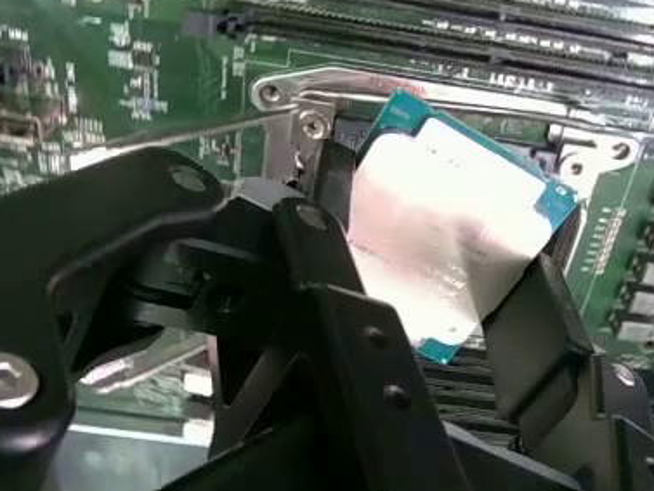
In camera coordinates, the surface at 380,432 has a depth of 0.070 m.
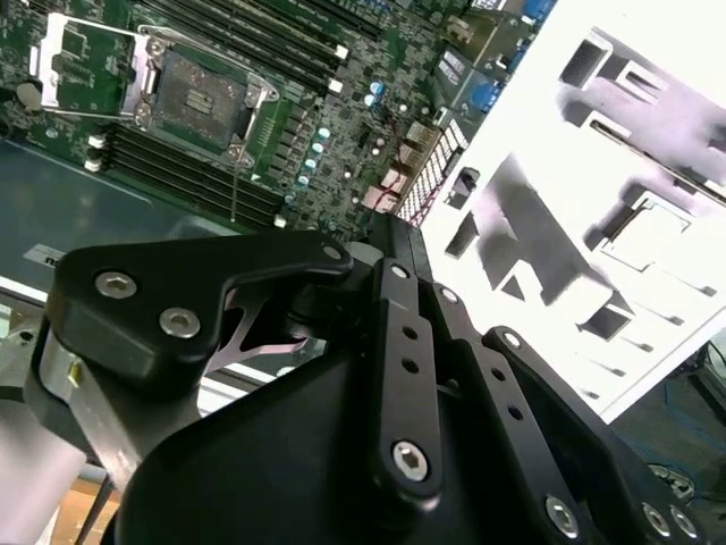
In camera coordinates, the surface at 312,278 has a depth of 0.106 m.
